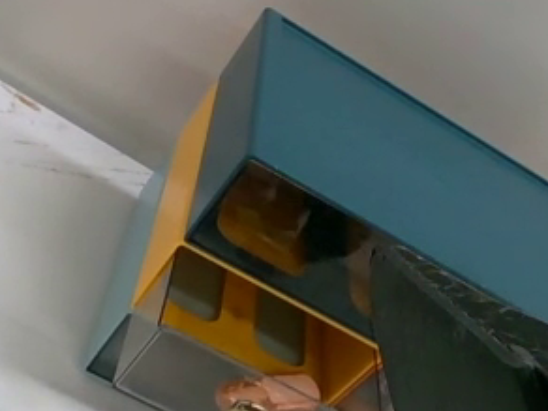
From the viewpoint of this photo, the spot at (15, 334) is 524mm away.
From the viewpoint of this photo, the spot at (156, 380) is 530mm away.
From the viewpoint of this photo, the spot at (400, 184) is 508mm away.
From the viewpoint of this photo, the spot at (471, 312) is 106mm away.
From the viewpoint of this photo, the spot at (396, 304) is 132mm away.
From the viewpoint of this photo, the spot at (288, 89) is 515mm away.
